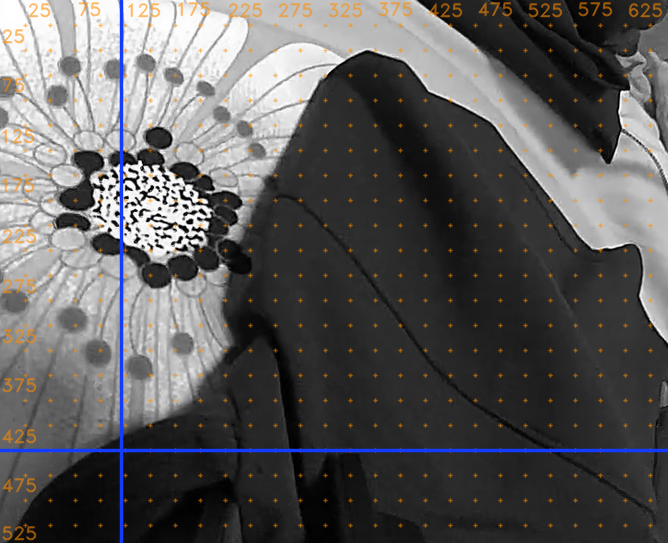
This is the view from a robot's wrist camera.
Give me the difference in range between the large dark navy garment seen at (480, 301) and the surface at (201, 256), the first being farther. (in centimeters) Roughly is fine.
3 cm

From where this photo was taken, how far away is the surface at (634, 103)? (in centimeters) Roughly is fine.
54 cm

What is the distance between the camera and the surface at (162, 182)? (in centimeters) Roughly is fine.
13 cm

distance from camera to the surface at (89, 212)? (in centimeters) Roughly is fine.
12 cm

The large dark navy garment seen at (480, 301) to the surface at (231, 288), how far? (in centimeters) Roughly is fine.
7 cm

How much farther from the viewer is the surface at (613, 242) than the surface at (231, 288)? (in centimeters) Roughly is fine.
26 cm

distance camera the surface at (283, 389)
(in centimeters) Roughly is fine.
12 cm

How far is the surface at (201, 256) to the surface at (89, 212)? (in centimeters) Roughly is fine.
3 cm

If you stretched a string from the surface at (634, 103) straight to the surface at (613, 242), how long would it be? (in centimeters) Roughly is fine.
25 cm

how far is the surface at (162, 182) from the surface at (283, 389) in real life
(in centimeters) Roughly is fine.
6 cm

